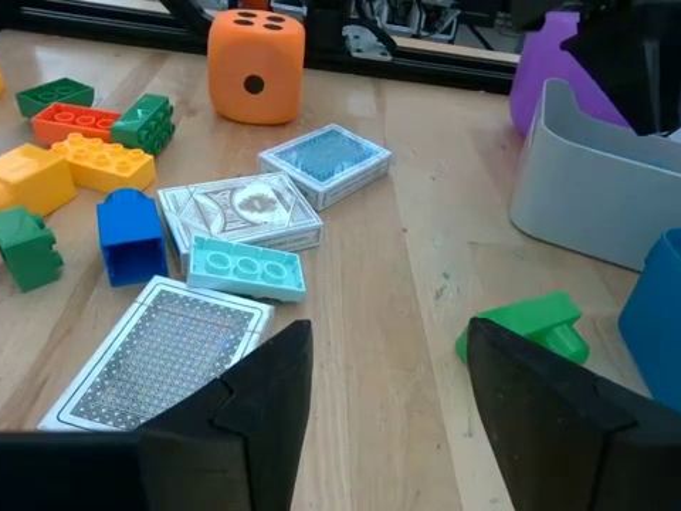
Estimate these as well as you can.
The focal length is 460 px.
Operator: What's the z-distance of the die seen at (254, 54) from the camera? (in cm) Return JSON.
Robot: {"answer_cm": 37.9}
Operator: How much is the distance from the die seen at (254, 54) to the card seen at (186, 332)? (in cm) Return JSON.
Robot: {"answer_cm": 25.9}
Operator: Along its longest axis, how long is the green brick seen at (24, 240)? (in cm) Return JSON.
Robot: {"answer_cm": 4.3}
Operator: Report the depth value at the green brick seen at (24, 240). (in cm) Return JSON.
Robot: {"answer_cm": 23.1}
